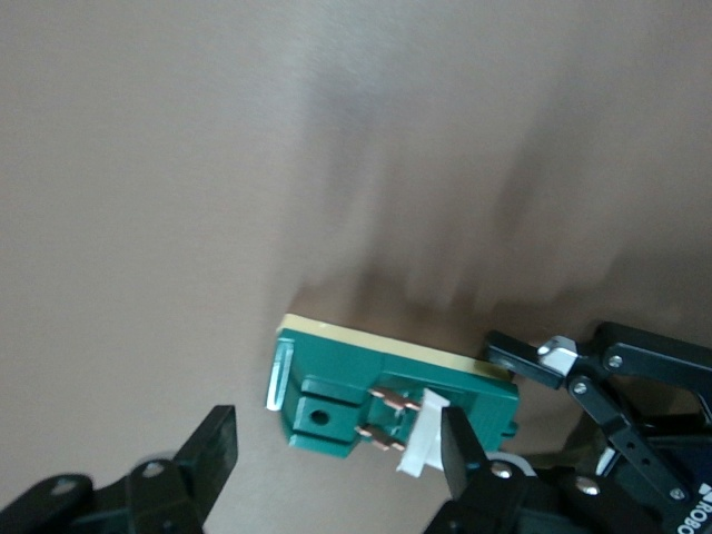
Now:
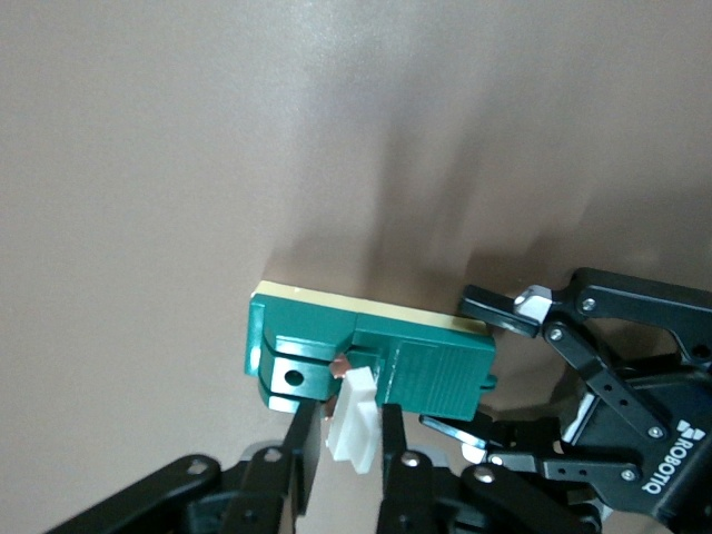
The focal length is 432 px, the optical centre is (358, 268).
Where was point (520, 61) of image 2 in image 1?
[558, 121]
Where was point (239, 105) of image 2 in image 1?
[281, 143]
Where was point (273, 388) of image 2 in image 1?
[296, 426]
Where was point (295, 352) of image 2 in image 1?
[323, 392]
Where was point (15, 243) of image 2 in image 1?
[43, 261]
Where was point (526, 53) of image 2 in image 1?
[565, 114]
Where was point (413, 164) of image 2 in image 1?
[447, 211]
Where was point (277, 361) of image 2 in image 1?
[304, 400]
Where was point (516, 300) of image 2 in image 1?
[540, 350]
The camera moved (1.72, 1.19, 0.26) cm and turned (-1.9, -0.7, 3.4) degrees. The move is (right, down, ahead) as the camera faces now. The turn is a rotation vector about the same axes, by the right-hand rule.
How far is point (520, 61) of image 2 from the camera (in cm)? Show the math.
In image 1: (558, 121)
Lens distortion: small
With the camera's turn undone = (558, 121) rotated by (1.9, 0.7, -3.4) degrees = (557, 92)
Shift in x = 557 − 520 = 37 px
Pixels from centre = 557 − 358 = 199 px
Depth = (focal length × move right − pixels from centre × move ahead) / shift = (432 × 1.72 − 199 × 0.26) / 37 = (743.04 − 51.74) / 37 = 691.3 / 37 = 18.7 cm
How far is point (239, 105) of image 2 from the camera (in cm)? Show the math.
In image 1: (281, 143)
Lens distortion: small
With the camera's turn undone = (281, 143) rotated by (1.9, 0.7, -3.4) degrees = (278, 132)
Shift in x = 278 − 239 = 39 px
Pixels from centre = 278 − 358 = -80 px
Depth = (focal length × move right − pixels from centre × move ahead) / shift = (432 × 1.72 − (-80) × 0.26) / 39 = (743.04 − (-20.8)) / 39 = 763.84 / 39 = 19.6 cm
